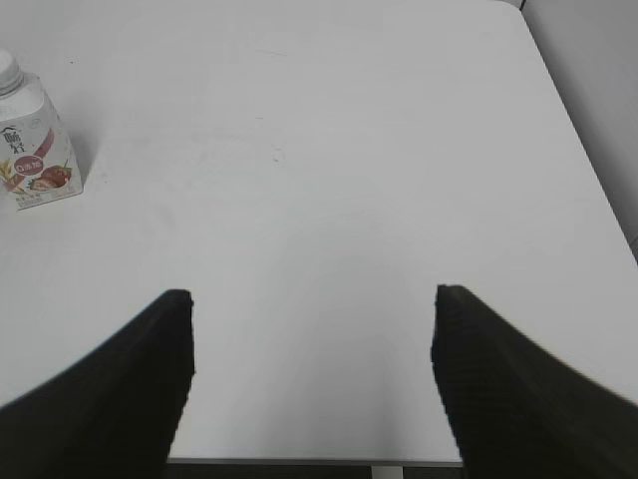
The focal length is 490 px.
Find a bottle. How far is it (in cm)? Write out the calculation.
Pixel: (35, 140)
Endpoints: (7, 51), (47, 203)
Size in pixels = √((47 - 7)² + (203 - 51)²) = 157 px
True size ≈ 13.4 cm
Depth = focal length × true size / size in pixels = 490 × 13.4 / 157 = 41.8 cm
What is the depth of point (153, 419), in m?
0.094
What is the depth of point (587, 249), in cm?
44.1
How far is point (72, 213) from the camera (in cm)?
44.5
